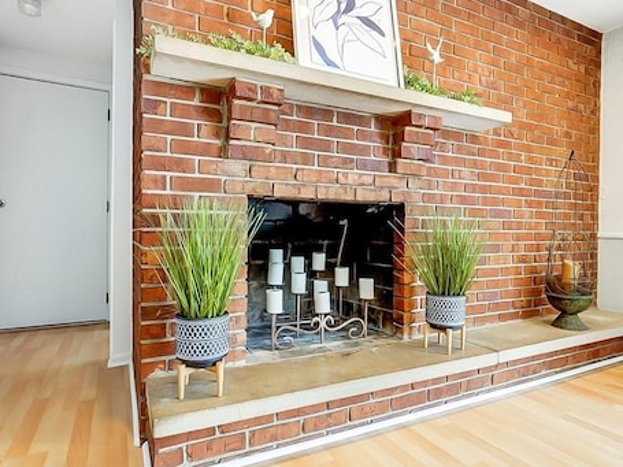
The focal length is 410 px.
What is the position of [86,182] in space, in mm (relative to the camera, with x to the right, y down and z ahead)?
(-1796, -405, 3300)

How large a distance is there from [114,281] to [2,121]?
1730 millimetres

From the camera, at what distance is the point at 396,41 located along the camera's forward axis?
187 cm

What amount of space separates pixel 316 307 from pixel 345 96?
924mm

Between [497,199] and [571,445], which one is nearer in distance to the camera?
[571,445]

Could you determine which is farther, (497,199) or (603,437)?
(497,199)

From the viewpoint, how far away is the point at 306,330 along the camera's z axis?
2069 mm

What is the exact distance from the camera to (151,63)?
1.35 meters

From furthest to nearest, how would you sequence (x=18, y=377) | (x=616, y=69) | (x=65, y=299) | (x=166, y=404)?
(x=65, y=299), (x=616, y=69), (x=18, y=377), (x=166, y=404)

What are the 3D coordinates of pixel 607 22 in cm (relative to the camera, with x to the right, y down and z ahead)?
(192, -137, 263)

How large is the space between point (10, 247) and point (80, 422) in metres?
2.05

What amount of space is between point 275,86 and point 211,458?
4.24 ft

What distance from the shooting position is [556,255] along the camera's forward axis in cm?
260

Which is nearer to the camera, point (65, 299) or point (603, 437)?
point (603, 437)

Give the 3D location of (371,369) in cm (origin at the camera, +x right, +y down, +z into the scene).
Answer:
(23, 52, 156)

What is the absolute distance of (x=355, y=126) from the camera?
183cm

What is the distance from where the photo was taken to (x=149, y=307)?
4.75 ft

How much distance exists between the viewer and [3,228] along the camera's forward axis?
3.04 metres

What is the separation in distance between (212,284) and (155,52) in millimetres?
746

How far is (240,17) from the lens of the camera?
1.61 meters

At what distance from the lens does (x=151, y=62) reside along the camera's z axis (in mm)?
1348

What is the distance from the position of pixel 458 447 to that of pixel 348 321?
75 centimetres

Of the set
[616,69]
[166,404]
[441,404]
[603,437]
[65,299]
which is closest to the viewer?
[166,404]
